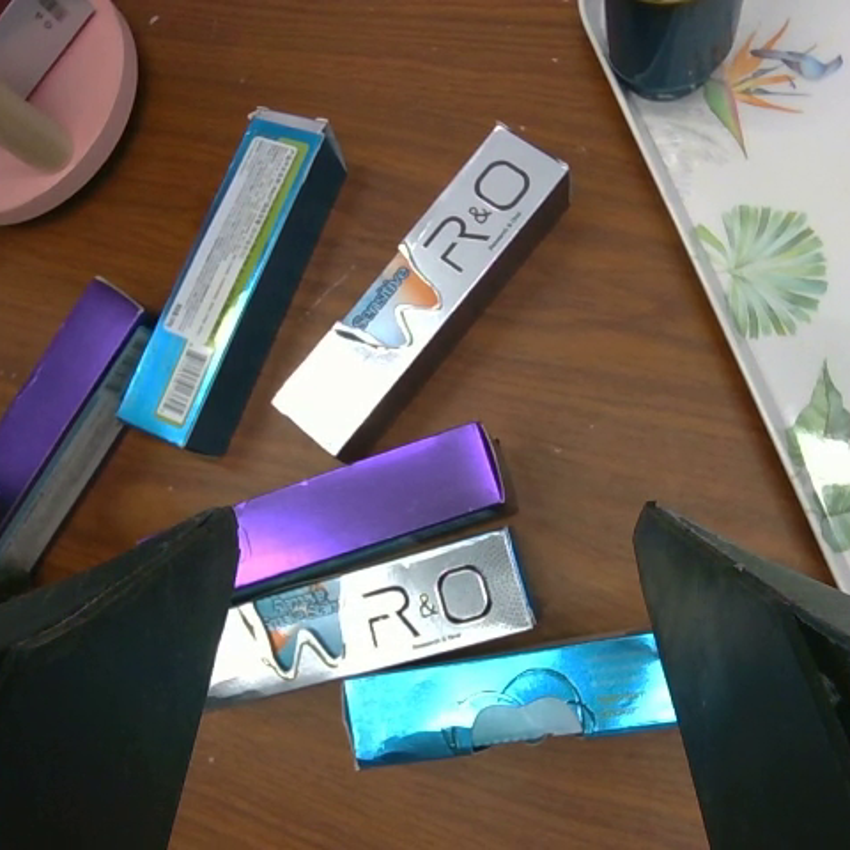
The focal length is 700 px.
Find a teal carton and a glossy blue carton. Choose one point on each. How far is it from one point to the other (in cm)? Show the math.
Teal carton: pixel (197, 376), depth ≈ 36.9 cm
Glossy blue carton: pixel (601, 686), depth ≈ 29.6 cm
Offset in the image plane ≈ 24.1 cm
Depth offset = 36.9 - 29.6 = 7.3 cm
Total distance = √(offset in the image plane² + depth offset²) = √(24.1² + 7.3²) = 25.2 cm
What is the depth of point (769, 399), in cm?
33.6
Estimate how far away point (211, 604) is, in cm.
13.4
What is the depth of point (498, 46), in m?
0.406
